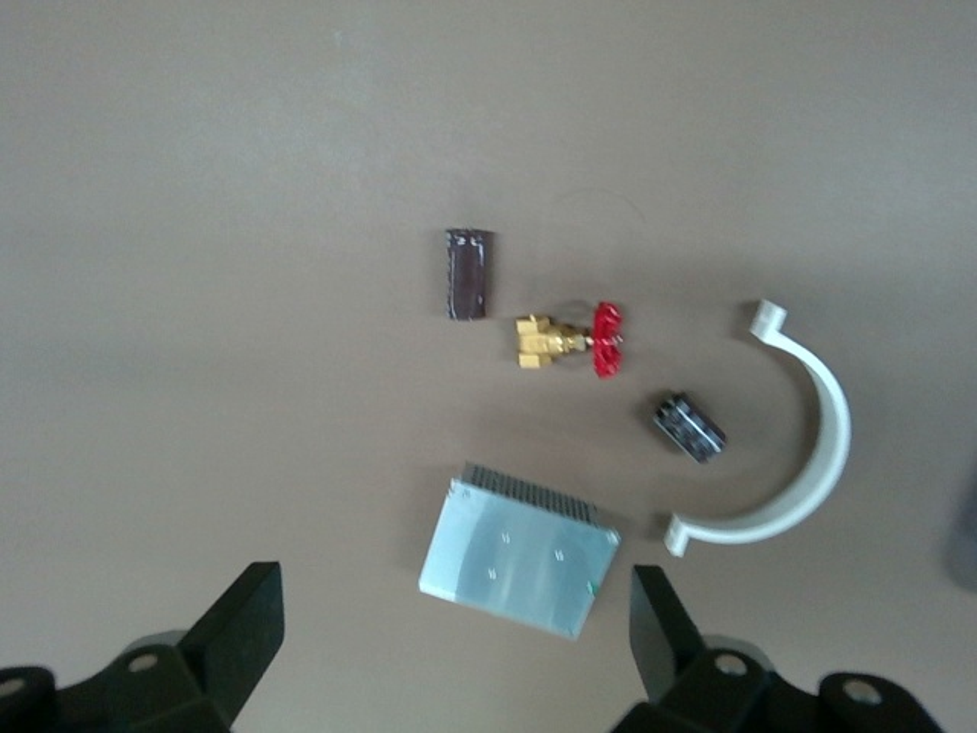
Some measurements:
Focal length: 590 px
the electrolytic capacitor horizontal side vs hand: right
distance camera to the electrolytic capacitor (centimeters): 42
